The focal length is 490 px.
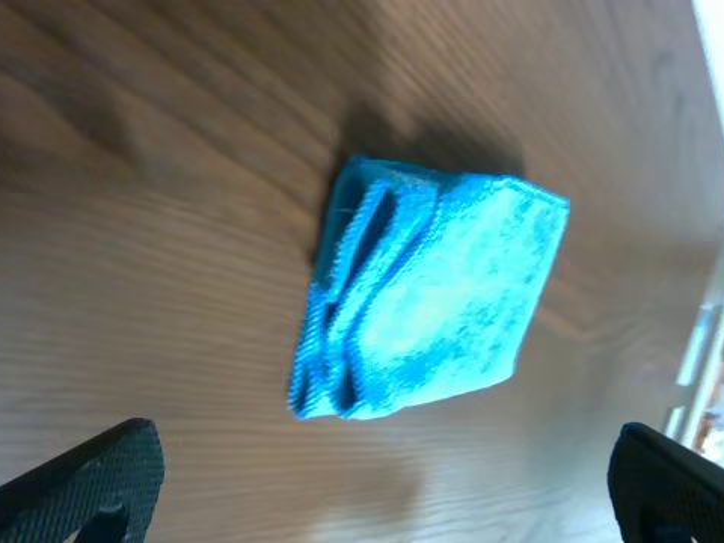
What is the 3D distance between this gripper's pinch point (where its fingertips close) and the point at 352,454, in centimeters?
17.6

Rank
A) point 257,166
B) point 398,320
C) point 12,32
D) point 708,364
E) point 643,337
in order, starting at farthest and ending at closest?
point 708,364 → point 643,337 → point 398,320 → point 257,166 → point 12,32

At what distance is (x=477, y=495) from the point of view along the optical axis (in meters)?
0.376

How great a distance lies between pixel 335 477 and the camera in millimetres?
255

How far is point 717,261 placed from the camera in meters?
0.826

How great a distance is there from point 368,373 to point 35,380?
116 mm

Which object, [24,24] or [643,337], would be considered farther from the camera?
[643,337]

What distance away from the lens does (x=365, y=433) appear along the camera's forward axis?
263 millimetres

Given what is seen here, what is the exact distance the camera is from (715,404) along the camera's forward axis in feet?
3.555

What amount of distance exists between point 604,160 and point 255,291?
32.8 cm

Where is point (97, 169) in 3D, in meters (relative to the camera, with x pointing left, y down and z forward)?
(0.078, -0.030, 0.147)

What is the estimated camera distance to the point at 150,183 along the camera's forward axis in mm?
158

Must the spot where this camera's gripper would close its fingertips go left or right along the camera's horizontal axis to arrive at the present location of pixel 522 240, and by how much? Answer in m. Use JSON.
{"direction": "right", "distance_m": 0.075}

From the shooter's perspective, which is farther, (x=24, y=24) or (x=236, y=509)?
(x=236, y=509)

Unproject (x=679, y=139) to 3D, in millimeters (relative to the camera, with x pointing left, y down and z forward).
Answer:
(-350, -145, 523)

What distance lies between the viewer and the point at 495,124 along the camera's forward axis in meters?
0.278

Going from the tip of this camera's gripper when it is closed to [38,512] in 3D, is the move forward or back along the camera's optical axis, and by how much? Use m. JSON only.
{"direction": "back", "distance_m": 0.030}

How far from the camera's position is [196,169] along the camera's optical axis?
0.167 meters

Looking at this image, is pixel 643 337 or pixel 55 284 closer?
pixel 55 284

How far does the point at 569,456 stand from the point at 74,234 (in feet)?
1.687

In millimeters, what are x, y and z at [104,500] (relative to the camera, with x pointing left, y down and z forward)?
(41, 37, 80)

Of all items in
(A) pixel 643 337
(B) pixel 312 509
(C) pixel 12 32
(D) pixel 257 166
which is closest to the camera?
(C) pixel 12 32

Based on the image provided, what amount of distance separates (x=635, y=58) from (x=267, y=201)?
364mm

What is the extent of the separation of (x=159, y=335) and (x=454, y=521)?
11.21 inches

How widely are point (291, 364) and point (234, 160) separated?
3.57 inches

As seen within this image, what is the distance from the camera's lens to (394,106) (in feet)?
0.725

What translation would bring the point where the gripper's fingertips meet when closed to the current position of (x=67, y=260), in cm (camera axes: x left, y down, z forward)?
(9.0, -3.7, 5.2)
